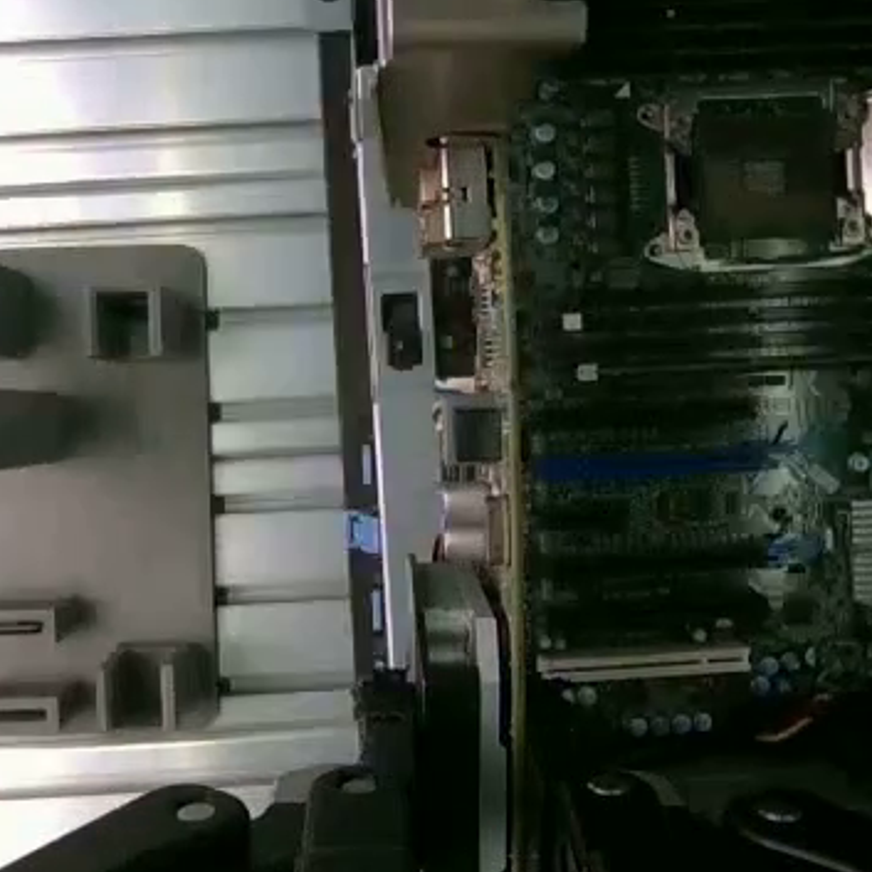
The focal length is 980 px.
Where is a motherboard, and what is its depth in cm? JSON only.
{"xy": [804, 384], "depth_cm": 40.8}
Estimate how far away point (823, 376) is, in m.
0.408
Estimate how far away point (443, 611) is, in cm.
14.2
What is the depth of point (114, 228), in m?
0.422
